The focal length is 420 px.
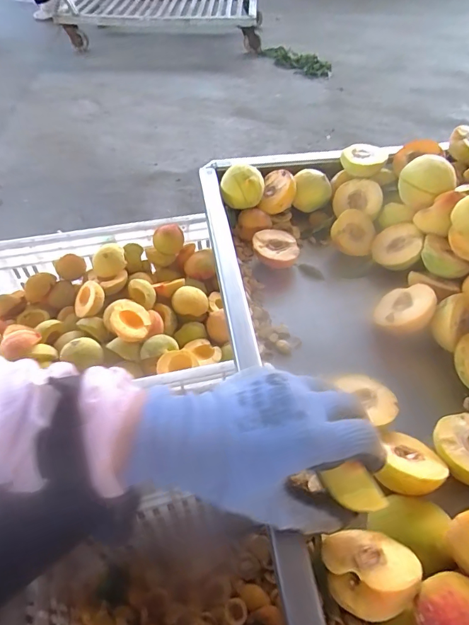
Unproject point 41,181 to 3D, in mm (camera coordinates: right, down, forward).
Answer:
(-657, -446, 1421)

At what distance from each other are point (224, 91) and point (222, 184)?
1.55 m

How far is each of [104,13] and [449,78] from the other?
5.975ft

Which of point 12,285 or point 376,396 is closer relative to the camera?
point 376,396

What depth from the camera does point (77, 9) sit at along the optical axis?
220.5cm

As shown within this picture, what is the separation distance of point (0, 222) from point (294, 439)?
1363 mm

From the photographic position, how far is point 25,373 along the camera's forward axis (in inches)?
10.33

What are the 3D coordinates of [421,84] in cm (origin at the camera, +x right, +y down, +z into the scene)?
(88.6, -108.0, 197.4)

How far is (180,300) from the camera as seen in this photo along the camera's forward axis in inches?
27.90

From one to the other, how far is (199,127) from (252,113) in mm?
224

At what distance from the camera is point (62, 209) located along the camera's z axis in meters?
1.34

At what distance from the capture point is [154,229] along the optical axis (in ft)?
2.62

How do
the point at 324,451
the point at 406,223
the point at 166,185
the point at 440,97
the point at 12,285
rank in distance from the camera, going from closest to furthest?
the point at 324,451
the point at 406,223
the point at 12,285
the point at 166,185
the point at 440,97

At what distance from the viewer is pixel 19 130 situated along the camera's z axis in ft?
5.56

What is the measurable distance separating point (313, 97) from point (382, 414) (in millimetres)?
1831

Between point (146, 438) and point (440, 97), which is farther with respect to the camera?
point (440, 97)

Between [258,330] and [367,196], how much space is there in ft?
0.81

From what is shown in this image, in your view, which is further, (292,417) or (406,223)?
(406,223)

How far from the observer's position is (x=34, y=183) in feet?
4.65

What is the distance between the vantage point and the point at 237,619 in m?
0.58

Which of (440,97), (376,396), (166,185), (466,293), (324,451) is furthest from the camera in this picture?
(440,97)

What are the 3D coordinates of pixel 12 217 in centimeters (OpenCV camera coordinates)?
(-70.3, -30.3, 132.2)

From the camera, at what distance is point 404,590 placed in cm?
24.2
